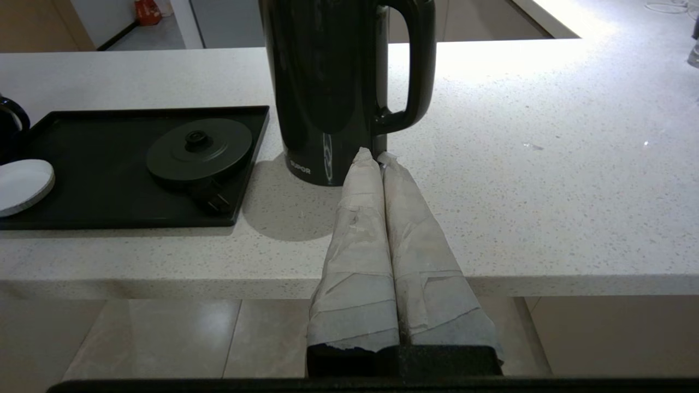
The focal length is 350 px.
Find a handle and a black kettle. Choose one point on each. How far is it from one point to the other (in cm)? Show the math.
Handle: at (423, 33), depth ~ 29.3 cm
Black kettle: at (326, 34), depth ~ 30.8 cm
Offset in the image plane ~ 8.3 cm
Depth offset = 30.8 - 29.3 = 1.5 cm
Distance = sqrt(offset in the image plane**2 + depth offset**2) = sqrt(8.3**2 + 1.5**2) = 8.4 cm
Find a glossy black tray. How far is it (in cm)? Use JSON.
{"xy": [93, 142], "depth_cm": 50.6}
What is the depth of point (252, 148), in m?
0.467
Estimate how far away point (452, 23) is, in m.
1.858
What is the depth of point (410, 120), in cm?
35.5
